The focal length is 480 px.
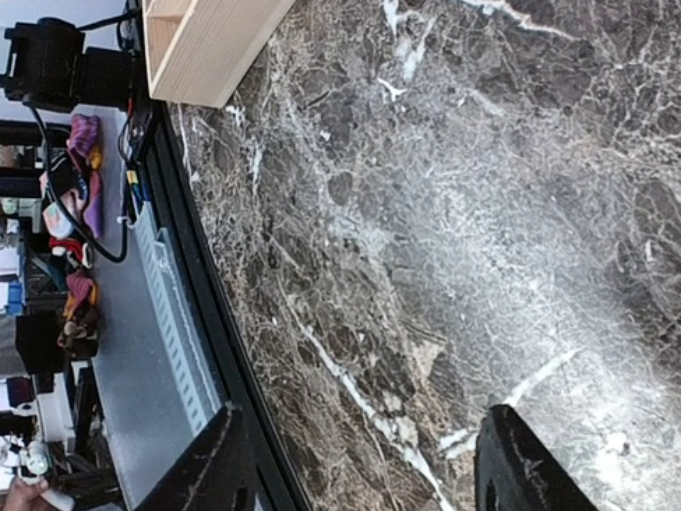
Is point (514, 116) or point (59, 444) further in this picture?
point (59, 444)

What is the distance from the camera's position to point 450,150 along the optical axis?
16.7 cm

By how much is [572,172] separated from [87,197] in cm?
65.2

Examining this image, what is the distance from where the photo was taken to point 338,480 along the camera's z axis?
22.2 cm

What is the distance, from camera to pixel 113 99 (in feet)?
1.46

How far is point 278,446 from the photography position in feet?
0.87

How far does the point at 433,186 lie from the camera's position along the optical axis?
0.571 feet

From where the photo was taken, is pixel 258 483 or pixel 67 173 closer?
pixel 258 483

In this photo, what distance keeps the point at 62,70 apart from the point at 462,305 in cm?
43.1

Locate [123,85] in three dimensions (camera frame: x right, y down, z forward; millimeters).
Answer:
(-227, -174, 441)

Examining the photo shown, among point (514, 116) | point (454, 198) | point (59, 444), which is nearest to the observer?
point (514, 116)

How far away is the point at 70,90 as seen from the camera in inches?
15.99

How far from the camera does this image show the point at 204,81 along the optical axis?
279mm

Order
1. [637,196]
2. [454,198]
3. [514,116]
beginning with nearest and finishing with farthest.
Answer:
[637,196] → [514,116] → [454,198]

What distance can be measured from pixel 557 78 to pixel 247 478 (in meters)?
0.14

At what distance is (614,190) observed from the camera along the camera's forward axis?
0.12 m

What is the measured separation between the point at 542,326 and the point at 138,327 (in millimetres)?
422

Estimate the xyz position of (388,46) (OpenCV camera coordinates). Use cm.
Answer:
(2.0, -8.9, 18.9)

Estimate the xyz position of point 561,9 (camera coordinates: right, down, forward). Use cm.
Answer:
(7.1, -7.9, 12.9)

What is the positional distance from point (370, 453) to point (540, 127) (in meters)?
0.15

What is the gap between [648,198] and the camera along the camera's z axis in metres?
0.11

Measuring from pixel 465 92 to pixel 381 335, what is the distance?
0.337 feet

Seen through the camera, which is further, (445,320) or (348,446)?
(348,446)
